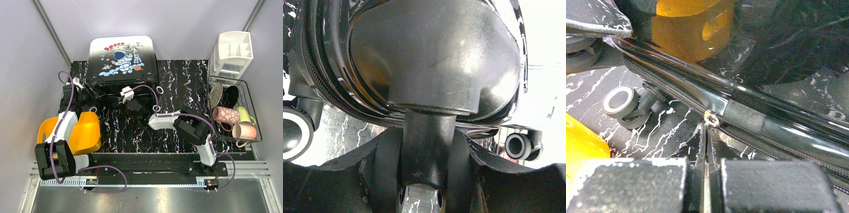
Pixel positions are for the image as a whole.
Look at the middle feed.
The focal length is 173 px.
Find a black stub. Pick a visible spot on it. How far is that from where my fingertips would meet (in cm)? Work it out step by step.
Where the fingertips would meet: pixel (423, 130), depth ≈ 14.9 cm
Black stub: pixel (426, 133), depth ≈ 8.9 cm
Forward = object depth - fingertip depth = 8.9 - 14.9 = -6.0 cm
Right of the fingertips ≈ 0.3 cm
Down from the fingertips ≈ -0.6 cm
Straight-line distance = sqrt(forward^2 + right^2 + down^2) = sqrt((-6.0)^2 + 0.3^2 + (-0.6)^2) = 6.0 cm
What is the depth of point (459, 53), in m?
0.08
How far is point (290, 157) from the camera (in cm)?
19.5
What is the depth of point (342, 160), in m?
0.07
